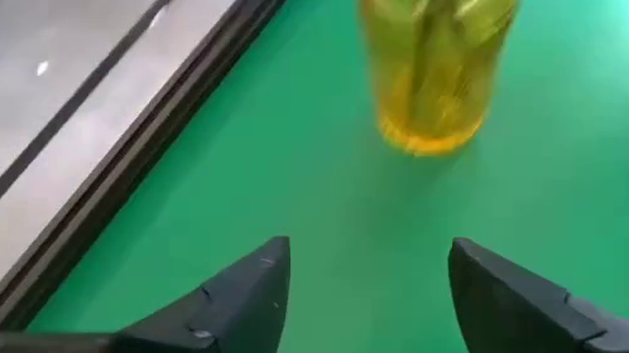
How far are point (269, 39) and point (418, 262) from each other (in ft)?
0.628

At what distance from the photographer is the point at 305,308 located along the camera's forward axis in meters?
0.203

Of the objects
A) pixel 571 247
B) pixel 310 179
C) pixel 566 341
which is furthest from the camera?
pixel 310 179

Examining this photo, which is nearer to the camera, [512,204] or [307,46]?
[512,204]

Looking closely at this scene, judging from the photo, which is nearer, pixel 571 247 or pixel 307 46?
pixel 571 247

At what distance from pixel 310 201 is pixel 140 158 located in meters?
0.113

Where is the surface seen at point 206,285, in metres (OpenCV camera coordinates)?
(-0.020, 0.020, 0.076)

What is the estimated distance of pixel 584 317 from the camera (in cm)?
6.2

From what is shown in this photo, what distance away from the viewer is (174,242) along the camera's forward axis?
0.238 meters

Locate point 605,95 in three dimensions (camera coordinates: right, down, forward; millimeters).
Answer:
(162, -46, 220)

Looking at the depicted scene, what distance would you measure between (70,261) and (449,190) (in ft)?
0.727

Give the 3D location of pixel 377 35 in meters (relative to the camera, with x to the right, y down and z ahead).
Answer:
(0.025, -0.057, 0.166)

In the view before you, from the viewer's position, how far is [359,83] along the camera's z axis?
262mm

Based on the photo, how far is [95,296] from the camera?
233mm

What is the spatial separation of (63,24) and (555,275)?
6.599 feet

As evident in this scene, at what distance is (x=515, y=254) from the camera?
0.192 m

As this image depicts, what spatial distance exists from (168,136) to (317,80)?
0.340 ft

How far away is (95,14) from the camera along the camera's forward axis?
1.708 meters

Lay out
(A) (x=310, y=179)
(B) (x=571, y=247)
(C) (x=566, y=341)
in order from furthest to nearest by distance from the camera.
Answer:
(A) (x=310, y=179) > (B) (x=571, y=247) > (C) (x=566, y=341)

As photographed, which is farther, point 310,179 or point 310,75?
point 310,75

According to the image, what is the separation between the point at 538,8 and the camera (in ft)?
0.849

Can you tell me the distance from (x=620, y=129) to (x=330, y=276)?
0.567 ft

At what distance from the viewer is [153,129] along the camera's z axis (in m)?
0.265
